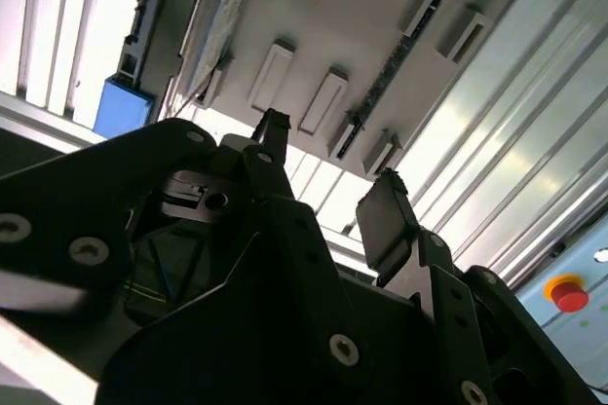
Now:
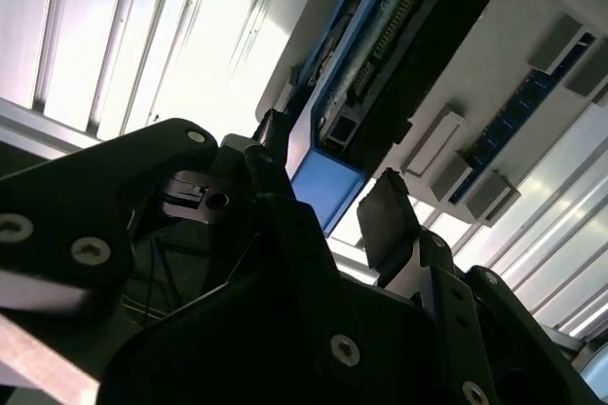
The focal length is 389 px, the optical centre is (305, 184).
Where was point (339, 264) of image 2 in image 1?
hidden
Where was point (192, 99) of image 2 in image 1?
[106, 65]
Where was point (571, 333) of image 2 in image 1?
hidden
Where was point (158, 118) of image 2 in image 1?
[78, 83]
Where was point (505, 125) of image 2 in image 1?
[379, 84]
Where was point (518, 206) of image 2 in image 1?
[415, 166]
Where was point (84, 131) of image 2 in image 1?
[14, 95]
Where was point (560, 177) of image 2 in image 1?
[450, 138]
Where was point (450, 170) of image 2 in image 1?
[340, 129]
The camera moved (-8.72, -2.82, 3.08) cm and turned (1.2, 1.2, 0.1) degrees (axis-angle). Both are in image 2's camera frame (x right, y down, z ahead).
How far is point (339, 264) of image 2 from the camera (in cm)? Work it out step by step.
Match in image 1: hidden, so can't triangulate
Depth by eye: about 35.7 cm
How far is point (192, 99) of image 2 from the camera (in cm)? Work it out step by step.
Match in image 1: (106, 65)
Lens distortion: small
Without the rotation = (106, 65) rotated by (-1.2, -1.2, -0.1) degrees = (97, 73)
Disparity in x = 97 - 192 = -95 px
Pixels from centre = 97 - 305 = -208 px
Depth = (focal length * move right - pixels from centre * move ahead) / disparity = (389 * (-8.72) - (-208) * 3.08) / (-95) = (-3392.08 - (-640.64)) / (-95) = -2751.44 / (-95) = 29.0 cm
